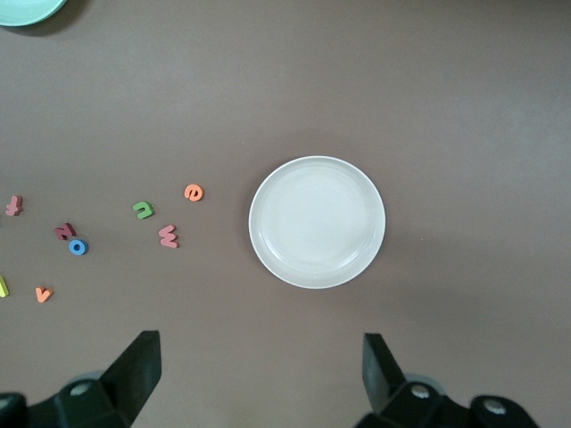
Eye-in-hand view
Compute the depth of the surface at x=426, y=324 in camera coordinates. Answer in centimeters.
55.4
Which of the surface at x=453, y=366 and the surface at x=450, y=115 is at the greater distance from the camera?
surface at x=453, y=366
In this picture, how far from the camera is the surface at x=112, y=280? Answer in centimeters.
55.7
Work out how far the surface at x=266, y=162 is from the camera's viewpoint. Answer in centimeters.
51.3
From where this photo was taken, how far away is the surface at x=474, y=259? Answer in centimeters.
53.1
How far into the scene is the surface at x=410, y=357, counting from the camera? Answer in centimeters.
56.6
Tell me the distance between the surface at x=450, y=115 and the surface at x=474, y=259. Answer in centimeters.
22.3
I want to know how far the surface at x=112, y=280 is from the surface at x=453, y=366. Answer in centimeters.
57.6
